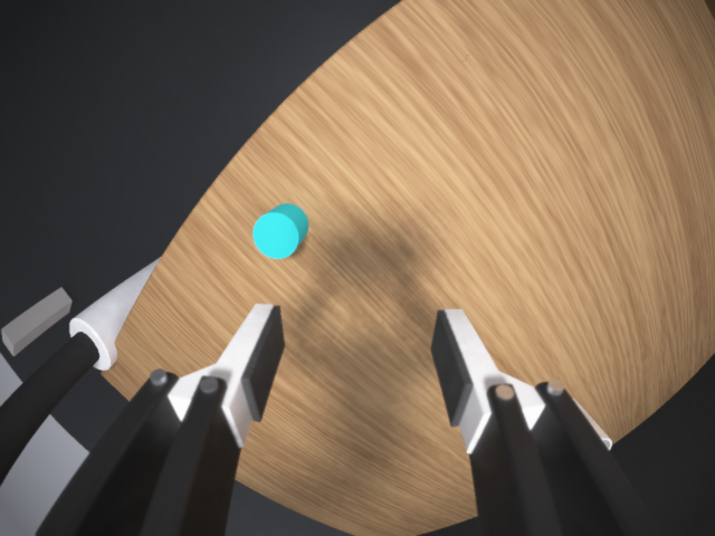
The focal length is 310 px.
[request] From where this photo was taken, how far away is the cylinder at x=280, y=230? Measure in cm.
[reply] approx. 21.8 cm
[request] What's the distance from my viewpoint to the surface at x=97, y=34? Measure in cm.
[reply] approx. 77.5 cm
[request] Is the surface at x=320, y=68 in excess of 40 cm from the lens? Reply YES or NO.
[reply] NO
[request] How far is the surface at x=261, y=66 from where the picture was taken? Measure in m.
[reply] approx. 0.875 m
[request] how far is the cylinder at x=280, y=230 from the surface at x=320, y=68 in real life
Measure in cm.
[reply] approx. 12.8 cm
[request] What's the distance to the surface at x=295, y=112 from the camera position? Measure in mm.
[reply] approx. 216 mm
